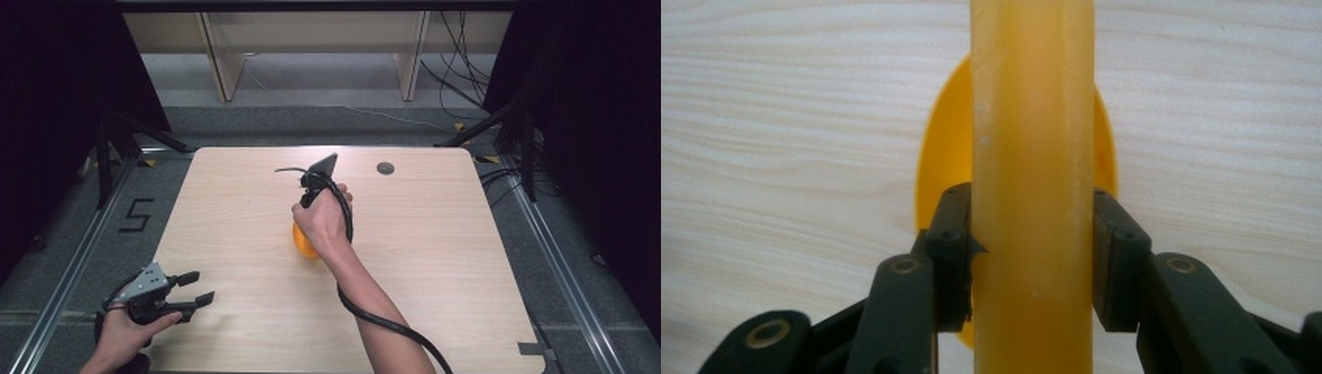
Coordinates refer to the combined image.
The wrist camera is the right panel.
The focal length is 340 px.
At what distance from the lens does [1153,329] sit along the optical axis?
0.068 meters

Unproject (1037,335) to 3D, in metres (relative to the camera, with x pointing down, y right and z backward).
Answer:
(0.034, 0.011, -0.078)

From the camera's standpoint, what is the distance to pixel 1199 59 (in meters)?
0.155

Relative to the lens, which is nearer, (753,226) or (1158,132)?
(1158,132)

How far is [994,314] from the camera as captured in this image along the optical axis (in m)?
0.080

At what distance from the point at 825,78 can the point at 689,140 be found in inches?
4.54

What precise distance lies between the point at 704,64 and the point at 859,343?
260mm

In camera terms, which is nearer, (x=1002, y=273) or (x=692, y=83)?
(x=1002, y=273)

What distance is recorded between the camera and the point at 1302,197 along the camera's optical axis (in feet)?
0.498

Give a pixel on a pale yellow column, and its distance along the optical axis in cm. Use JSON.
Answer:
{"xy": [1034, 156], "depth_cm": 7.3}

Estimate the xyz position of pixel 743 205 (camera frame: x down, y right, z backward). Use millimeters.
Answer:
(12, -166, -225)

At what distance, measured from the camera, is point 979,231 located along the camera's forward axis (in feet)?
0.263

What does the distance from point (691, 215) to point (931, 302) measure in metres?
0.266

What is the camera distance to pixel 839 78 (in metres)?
0.199

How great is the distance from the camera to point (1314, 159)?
0.490ft

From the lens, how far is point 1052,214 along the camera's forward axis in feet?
0.246

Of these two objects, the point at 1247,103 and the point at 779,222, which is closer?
the point at 1247,103

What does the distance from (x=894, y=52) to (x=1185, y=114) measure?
155 millimetres
